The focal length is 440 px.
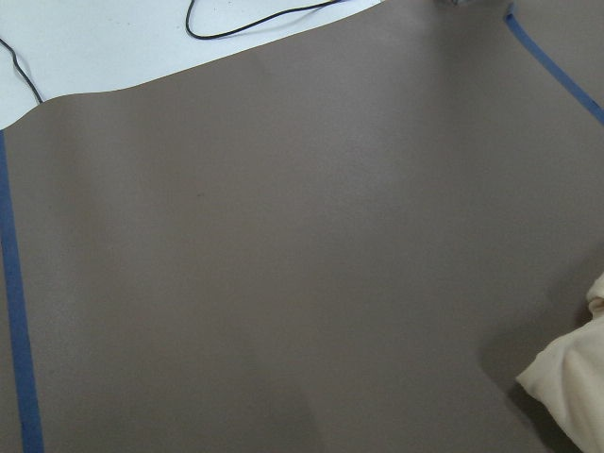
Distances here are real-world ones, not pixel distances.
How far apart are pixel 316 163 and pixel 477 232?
0.110m

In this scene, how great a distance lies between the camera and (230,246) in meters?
0.267

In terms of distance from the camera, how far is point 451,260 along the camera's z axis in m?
0.258

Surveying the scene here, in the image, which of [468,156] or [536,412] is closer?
[536,412]

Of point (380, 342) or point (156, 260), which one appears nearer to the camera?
point (380, 342)

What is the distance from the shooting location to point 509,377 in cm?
22.5

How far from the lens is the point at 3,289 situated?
25.9cm

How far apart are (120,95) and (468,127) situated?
0.839 ft

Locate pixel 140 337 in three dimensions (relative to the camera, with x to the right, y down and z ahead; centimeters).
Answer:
(-8.9, 6.0, 24.2)

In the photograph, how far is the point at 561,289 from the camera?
0.808 feet

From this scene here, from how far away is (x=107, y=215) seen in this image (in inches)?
11.04

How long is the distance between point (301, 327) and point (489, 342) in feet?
0.330

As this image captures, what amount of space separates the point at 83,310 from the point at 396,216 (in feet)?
0.633

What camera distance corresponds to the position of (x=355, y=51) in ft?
1.135

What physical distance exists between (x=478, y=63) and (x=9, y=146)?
35.0 centimetres

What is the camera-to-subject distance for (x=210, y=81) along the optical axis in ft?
1.101

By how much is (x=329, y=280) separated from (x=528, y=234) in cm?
12.3

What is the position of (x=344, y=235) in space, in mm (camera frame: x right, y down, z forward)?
(26, 4, 268)

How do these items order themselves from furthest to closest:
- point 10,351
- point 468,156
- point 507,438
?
1. point 468,156
2. point 10,351
3. point 507,438

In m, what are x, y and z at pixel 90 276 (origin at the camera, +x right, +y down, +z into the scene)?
(-0.126, 0.028, 0.261)

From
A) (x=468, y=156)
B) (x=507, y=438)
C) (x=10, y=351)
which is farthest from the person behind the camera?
(x=468, y=156)

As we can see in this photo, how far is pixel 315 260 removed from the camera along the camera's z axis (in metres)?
0.260
